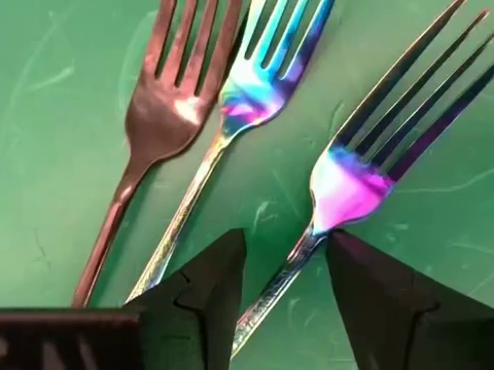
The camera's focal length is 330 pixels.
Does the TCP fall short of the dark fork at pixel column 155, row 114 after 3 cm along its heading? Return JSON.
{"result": false}
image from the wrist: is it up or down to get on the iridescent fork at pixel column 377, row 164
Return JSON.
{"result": "up"}
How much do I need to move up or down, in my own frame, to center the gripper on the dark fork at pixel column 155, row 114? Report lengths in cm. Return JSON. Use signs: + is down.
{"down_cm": -4.0}
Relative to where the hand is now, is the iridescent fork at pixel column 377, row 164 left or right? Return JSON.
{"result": "right"}
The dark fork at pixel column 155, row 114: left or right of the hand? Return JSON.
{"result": "left"}
